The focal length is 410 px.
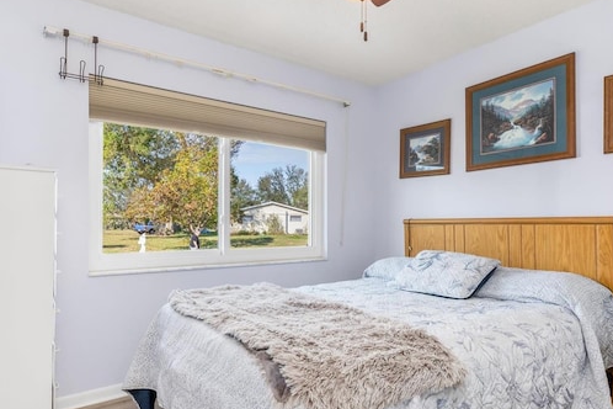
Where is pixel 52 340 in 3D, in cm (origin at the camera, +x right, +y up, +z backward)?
(-130, -70, -216)

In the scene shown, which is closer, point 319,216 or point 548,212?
point 548,212

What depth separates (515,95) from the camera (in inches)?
118

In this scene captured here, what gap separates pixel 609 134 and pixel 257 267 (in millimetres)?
2653

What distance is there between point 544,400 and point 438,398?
0.73 meters

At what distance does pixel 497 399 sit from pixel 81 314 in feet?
8.17

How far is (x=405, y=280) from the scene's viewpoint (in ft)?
9.35

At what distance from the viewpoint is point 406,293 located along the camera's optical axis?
270 centimetres

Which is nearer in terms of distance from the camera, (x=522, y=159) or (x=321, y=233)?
(x=522, y=159)

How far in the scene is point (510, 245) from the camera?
2.92 meters

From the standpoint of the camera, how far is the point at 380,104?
167 inches

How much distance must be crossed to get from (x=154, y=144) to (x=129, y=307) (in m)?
1.19

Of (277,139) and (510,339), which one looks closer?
(510,339)

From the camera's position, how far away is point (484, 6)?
2665 mm

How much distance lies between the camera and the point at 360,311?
6.64 ft

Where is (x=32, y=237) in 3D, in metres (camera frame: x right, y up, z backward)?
(-1.37, -0.17, -2.13)

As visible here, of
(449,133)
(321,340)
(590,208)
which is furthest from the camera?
(449,133)

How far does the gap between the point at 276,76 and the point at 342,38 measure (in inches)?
27.3

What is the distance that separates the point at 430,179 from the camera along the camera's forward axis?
12.0ft

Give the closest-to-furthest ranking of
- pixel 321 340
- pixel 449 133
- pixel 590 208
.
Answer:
pixel 321 340
pixel 590 208
pixel 449 133

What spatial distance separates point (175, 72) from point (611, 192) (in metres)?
3.05

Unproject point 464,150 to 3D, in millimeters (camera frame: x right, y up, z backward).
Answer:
(1316, 443, -3374)

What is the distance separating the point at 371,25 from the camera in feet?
9.74
